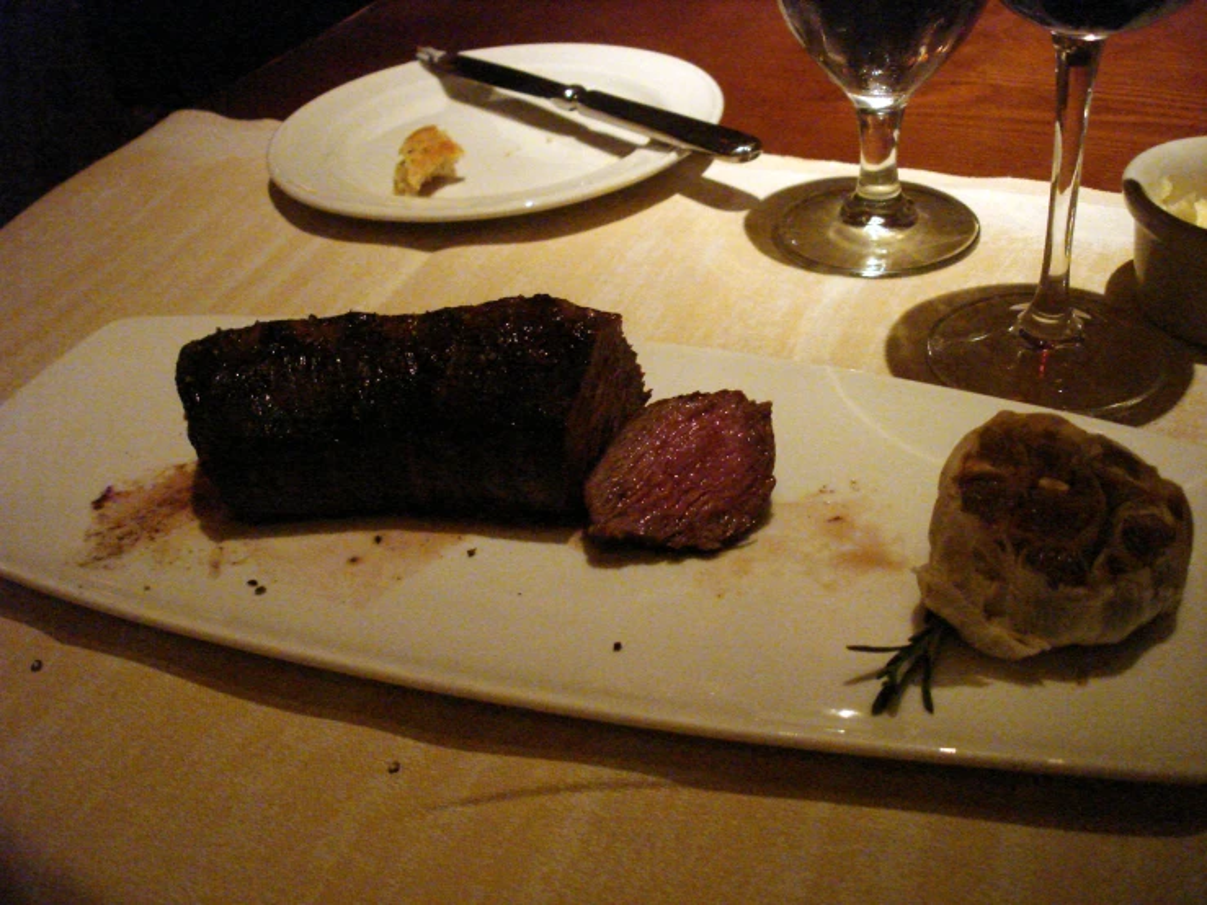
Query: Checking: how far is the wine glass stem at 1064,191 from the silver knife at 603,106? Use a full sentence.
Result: In the real scene, the wine glass stem at 1064,191 and the silver knife at 603,106 are separated by 20.5cm, point to point.
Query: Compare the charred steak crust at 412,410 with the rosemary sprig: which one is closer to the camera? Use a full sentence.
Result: Of the charred steak crust at 412,410 and the rosemary sprig, the camera is closer to the rosemary sprig.
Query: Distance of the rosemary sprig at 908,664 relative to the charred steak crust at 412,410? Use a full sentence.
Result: A straight line from the charred steak crust at 412,410 to the rosemary sprig at 908,664 would be 13.7cm long.
